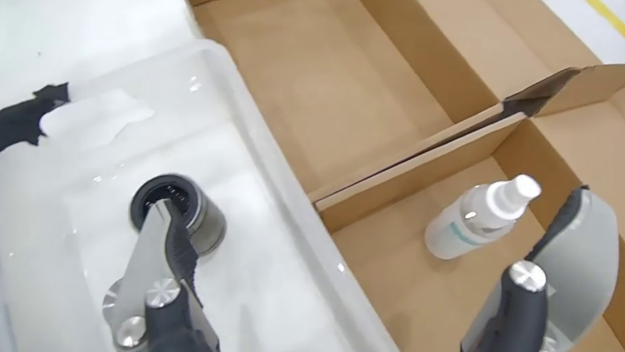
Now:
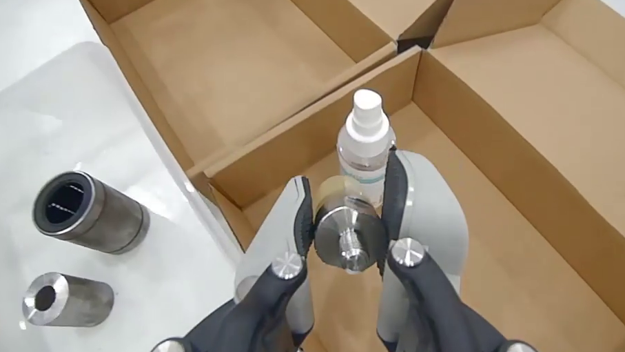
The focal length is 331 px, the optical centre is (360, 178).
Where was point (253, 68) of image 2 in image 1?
[340, 89]
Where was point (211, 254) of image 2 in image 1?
[288, 275]
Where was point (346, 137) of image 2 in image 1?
[484, 207]
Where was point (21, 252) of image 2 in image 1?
[80, 237]
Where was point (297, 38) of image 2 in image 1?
[385, 67]
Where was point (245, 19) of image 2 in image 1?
[335, 35]
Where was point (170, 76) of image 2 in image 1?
[255, 80]
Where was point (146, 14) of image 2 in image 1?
[231, 6]
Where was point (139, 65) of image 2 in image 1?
hidden
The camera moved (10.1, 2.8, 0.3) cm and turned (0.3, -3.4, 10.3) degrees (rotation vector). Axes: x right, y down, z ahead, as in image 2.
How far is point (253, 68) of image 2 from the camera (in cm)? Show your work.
In image 1: (340, 89)
Lens distortion: small
Corrected for the turn = (340, 89) rotated by (-0.3, 3.4, -10.3) degrees = (344, 94)
Disparity in x = 344 - 253 = 91 px
Pixels from centre = 344 - 360 = -16 px
Depth = (focal length * move right - pixels from centre * move ahead) / disparity = (331 * 10.1 - (-16) * 0.3) / 91 = (3343.1 - (-4.8)) / 91 = 3347.9 / 91 = 36.8 cm
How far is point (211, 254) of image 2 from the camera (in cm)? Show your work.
In image 1: (288, 275)
Lens distortion: small
Corrected for the turn = (288, 275) rotated by (-0.3, 3.4, -10.3) degrees = (327, 285)
Disparity in x = 327 - 211 = 116 px
Pixels from centre = 327 - 360 = -33 px
Depth = (focal length * move right - pixels from centre * move ahead) / disparity = (331 * 10.1 - (-33) * 0.3) / 116 = (3343.1 - (-9.9)) / 116 = 3353 / 116 = 28.9 cm
